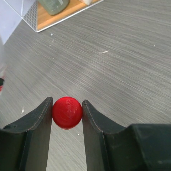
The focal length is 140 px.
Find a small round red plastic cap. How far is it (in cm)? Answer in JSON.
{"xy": [67, 112], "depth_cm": 13.3}
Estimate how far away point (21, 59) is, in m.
0.508
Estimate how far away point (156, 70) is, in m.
0.286
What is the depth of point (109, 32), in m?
0.369
